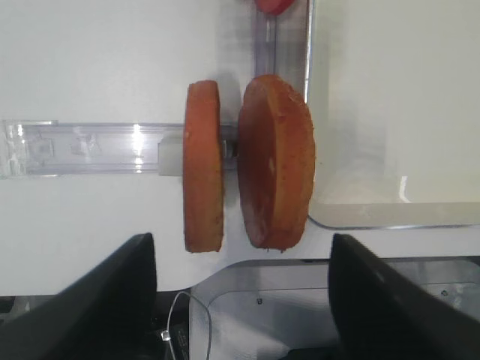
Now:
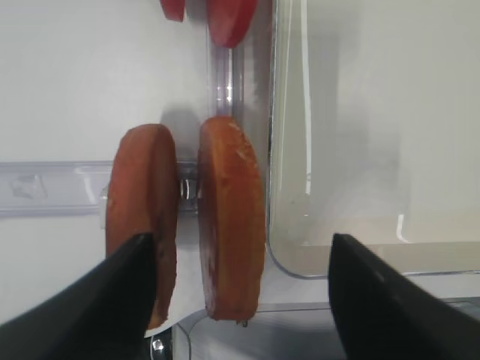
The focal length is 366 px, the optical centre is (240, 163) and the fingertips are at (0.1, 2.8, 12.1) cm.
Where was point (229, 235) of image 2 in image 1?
[286, 162]
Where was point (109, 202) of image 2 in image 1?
[185, 134]
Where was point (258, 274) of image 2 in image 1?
[307, 199]
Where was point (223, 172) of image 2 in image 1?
[279, 112]
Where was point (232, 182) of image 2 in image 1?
[287, 119]
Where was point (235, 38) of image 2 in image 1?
[283, 5]
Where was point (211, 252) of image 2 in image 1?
[260, 190]
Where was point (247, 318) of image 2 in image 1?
[291, 245]
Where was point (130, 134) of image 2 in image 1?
[194, 85]
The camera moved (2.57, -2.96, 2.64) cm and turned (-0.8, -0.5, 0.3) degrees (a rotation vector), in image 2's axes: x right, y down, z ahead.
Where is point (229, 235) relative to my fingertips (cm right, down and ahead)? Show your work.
Match in image 1: (286, 162)
Lens distortion: small
Corrected for the turn = (286, 162) rotated by (0.8, 0.5, -0.3) degrees = (289, 157)
Disparity in y = 157 - 235 = -78 px
Pixels from centre = 157 - 163 = -6 px
Depth = (focal length * move down - pixels from centre * move ahead) / disparity = (366 * (-2.96) - (-6) * 2.64) / (-78) = (-1083.36 - (-15.84)) / (-78) = -1067.52 / (-78) = 13.7 cm
Right of the camera = (x - centre x) * depth / focal length = (229 - 240) * 13.7 / 366 = -0.4 cm
Down from the camera = (y - centre y) * depth / focal length = (235 - 163) * 13.7 / 366 = 2.7 cm
From the fingertips = (right, down, depth) - fingertips = (-0.4, 2.7, 13.7) - (0.1, 2.8, 12.1) = (-0.5, -0.1, 1.6) cm
Is that point where the fingertips would close? maybe
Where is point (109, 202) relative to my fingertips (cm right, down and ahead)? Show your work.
Match in image 1: (185, 134)
Lens distortion: small
Corrected for the turn = (185, 134) rotated by (0.8, 0.5, -0.3) degrees = (188, 129)
Disparity in x = 188 - 109 = 79 px
Pixels from centre = 188 - 240 = -52 px
Depth = (focal length * move right - pixels from centre * move ahead) / disparity = (366 * 2.57 - (-52) * 2.64) / 79 = (940.62 - (-137.28)) / 79 = 1077.9 / 79 = 13.6 cm
Right of the camera = (x - centre x) * depth / focal length = (109 - 240) * 13.6 / 366 = -4.9 cm
Down from the camera = (y - centre y) * depth / focal length = (202 - 163) * 13.6 / 366 = 1.4 cm
From the fingertips = (right, down, depth) - fingertips = (-4.9, 1.4, 13.6) - (0.1, 2.8, 12.1) = (-5.0, -1.4, 1.5) cm
Is that point where the fingertips would close? no
